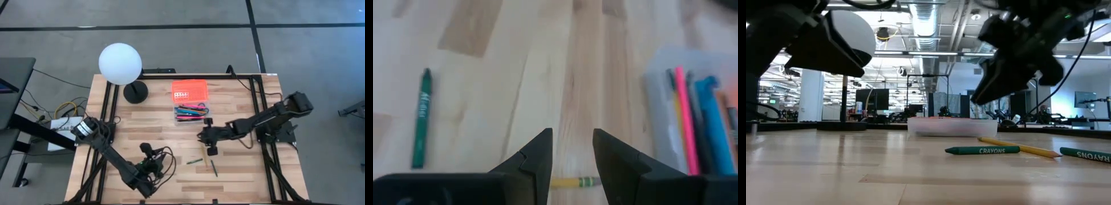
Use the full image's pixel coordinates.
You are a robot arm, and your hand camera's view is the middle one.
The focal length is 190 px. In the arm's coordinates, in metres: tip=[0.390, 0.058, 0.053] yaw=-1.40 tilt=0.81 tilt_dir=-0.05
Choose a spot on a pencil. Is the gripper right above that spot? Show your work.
Pencil: pixel (572, 182)
Going straight down, the gripper lands at: (551, 153)
Offset right in the picture ≈ 0.018 m
Offset up in the picture ≈ -0.024 m
Picture right, in the arm's axes = (cos(yaw), sin(yaw)) = (cos(-1.40), sin(-1.40)) = (0.170, -0.985)
Picture up, in the arm's axes = (-sin(yaw), cos(yaw)) = (0.985, 0.170)
Move = offset right × picture right + offset up × picture up = 0.018 × (0.170, -0.985) + (-0.024) × (0.985, 0.170) = (-0.021, -0.022) m
Goal = tip + move = (0.390, 0.058) + (-0.021, -0.022) = (0.369, 0.036) m
Length of the move = √((-0.021)² + (-0.022)²) = 0.030 m
Lined up (within 0.02 m)? 0.030 ≥ 0.02, so no
